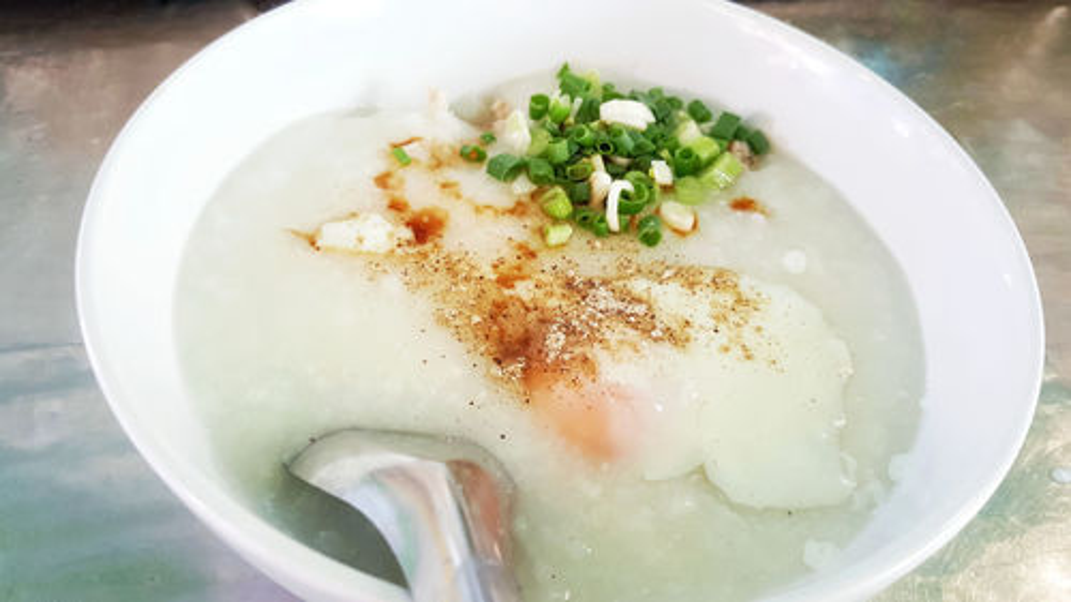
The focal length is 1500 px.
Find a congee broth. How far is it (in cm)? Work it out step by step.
Pixel: (562, 330)
Edge pixels: (189, 253), (915, 401)
Apparent size = √((915 − 189)² + (401 − 253)²) = 741 px
Actual size ≈ 13.2 cm
Distance from the camera = focal length × actual size ÷ apparent size = 1500 × 13.2 ÷ 741 = 26.7 cm
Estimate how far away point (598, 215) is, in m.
0.289
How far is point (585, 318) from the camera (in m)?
0.268
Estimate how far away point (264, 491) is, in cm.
23.9
